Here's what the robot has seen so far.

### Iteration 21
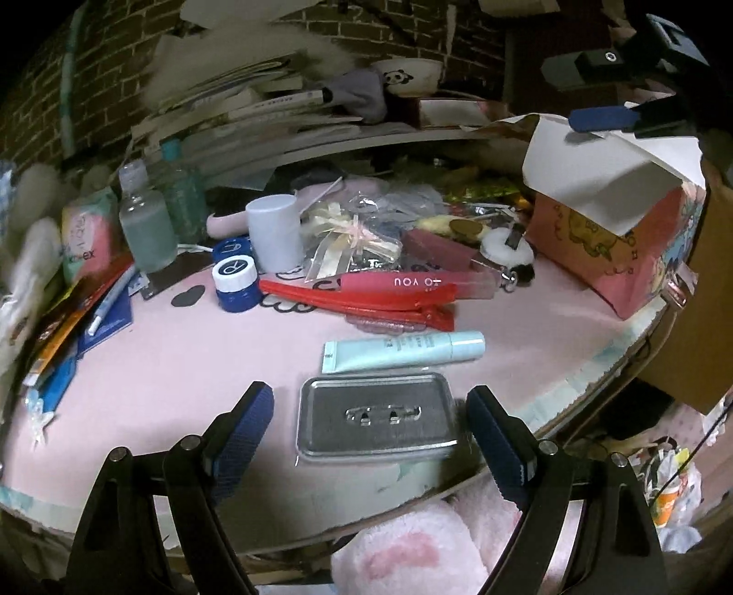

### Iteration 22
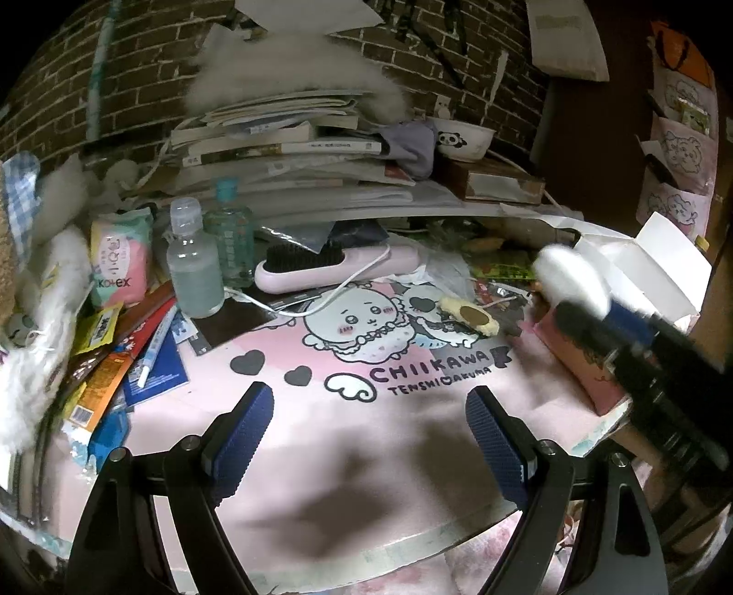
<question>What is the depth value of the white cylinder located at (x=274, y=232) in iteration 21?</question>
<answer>185 millimetres</answer>
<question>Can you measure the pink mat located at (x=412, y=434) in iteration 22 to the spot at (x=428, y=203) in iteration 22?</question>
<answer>268 millimetres</answer>
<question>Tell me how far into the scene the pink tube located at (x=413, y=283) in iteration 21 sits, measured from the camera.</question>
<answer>171 millimetres</answer>
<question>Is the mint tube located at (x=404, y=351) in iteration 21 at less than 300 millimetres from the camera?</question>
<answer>yes</answer>
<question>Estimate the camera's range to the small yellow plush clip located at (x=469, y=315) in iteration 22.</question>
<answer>268 millimetres</answer>
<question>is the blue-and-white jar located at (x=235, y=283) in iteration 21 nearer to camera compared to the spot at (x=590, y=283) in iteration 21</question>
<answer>yes</answer>
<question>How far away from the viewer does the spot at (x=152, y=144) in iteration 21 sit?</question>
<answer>252 millimetres</answer>
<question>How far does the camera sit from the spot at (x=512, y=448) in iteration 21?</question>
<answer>68 millimetres</answer>
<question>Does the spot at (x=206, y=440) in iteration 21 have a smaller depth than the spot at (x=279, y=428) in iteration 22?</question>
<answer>yes</answer>
